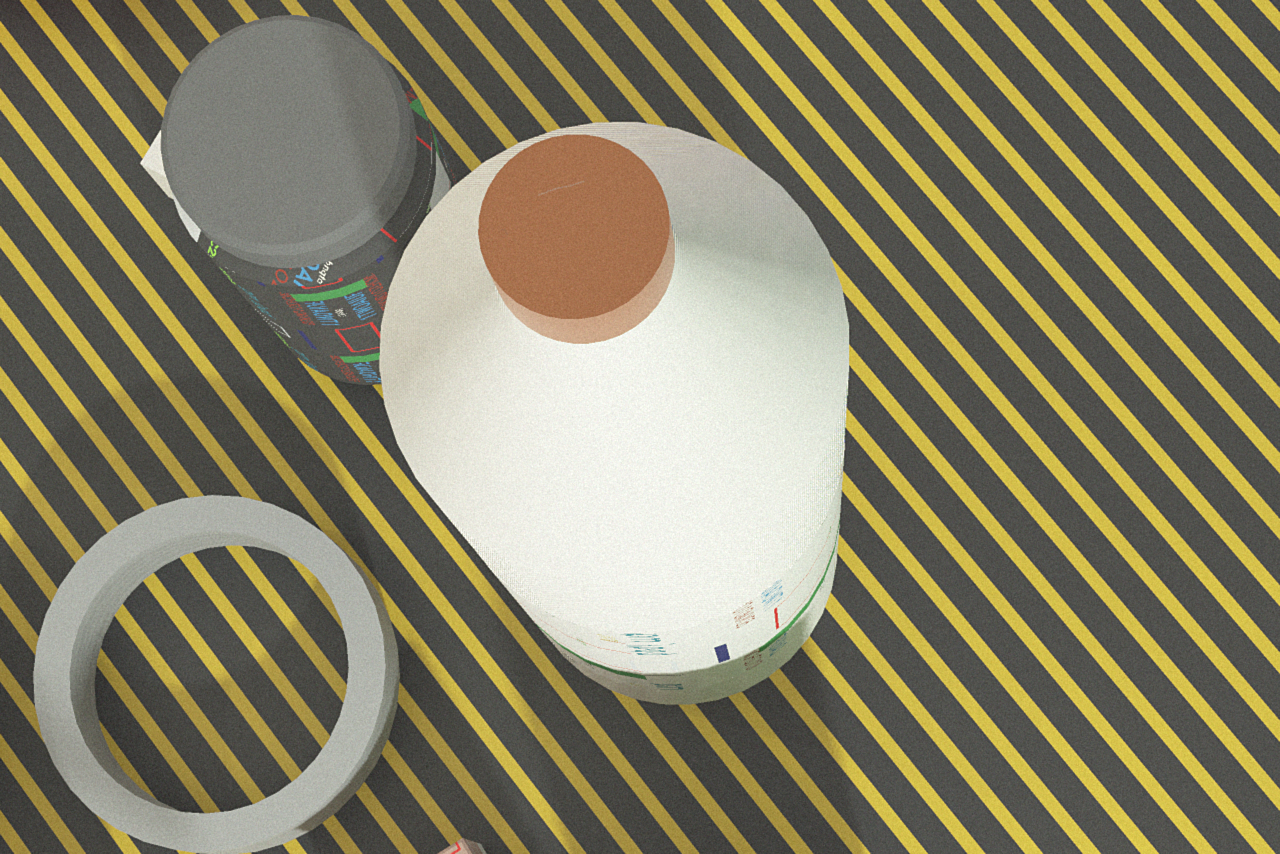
<question>Give the depth of the bottle at pixel (x=630, y=400) relative to the camera.</question>
<answer>About 0.417 m</answer>
<question>does the jar at pixel (x=304, y=180) sit closer to the lens than pixel (x=938, y=620) does</question>
<answer>Yes</answer>
<question>Along the camera's viewing axis, how much farther is pixel (x=1239, y=759) than pixel (x=527, y=256)?</question>
<answer>About 0.282 m</answer>
<question>How far from the camera would you say pixel (x=533, y=481) is?</question>
<answer>About 0.437 m</answer>
<question>Which is farther out, pixel (x=693, y=37) or pixel (x=517, y=363)?</question>
<answer>Pixel (x=693, y=37)</answer>
<question>What's the range from the camera to pixel (x=349, y=56)?</question>
<answer>About 0.587 m</answer>
<question>Pixel (x=517, y=363) is how far from the jar at pixel (x=304, y=180)?</question>
<answer>About 0.181 m</answer>
